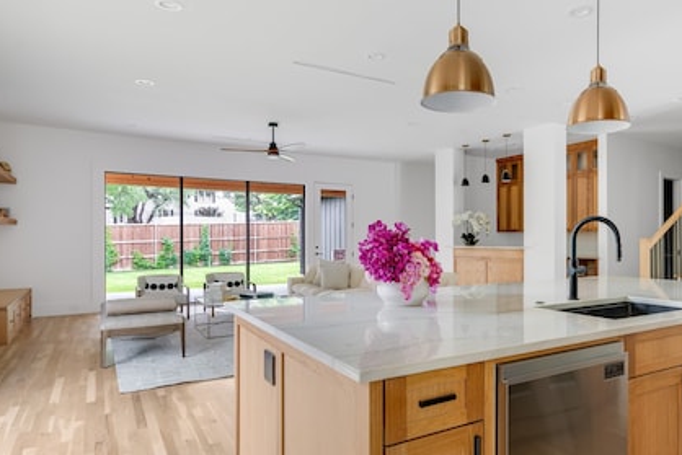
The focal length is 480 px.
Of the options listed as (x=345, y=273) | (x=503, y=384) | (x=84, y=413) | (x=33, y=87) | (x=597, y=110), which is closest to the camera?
(x=503, y=384)

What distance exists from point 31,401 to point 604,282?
398cm

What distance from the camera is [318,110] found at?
6.03m

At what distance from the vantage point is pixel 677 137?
708 centimetres

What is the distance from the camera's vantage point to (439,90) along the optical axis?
186 centimetres

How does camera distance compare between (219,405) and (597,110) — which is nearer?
(597,110)

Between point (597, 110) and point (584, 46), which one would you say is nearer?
point (597, 110)

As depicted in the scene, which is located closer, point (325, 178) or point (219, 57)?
point (219, 57)

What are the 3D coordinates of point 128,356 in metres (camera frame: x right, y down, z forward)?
(-2.02, 1.26, 4.98)

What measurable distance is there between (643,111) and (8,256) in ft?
28.6

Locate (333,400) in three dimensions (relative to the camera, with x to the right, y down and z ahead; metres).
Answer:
(-0.01, 0.48, 1.33)

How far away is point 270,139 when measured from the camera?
7874 mm

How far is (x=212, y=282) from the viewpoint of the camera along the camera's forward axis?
6997 millimetres

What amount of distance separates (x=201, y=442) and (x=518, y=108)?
4.79m

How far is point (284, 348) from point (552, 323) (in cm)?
92

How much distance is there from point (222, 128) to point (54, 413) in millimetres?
4552

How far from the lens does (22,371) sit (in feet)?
15.0

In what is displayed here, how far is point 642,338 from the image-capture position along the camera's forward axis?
5.15 ft

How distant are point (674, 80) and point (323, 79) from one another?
3415mm

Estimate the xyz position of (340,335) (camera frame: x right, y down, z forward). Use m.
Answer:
(0.00, 0.34, 1.51)

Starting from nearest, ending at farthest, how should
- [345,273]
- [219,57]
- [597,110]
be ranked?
[597,110] < [219,57] < [345,273]

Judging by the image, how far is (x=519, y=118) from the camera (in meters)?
6.05

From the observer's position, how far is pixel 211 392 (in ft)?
12.5
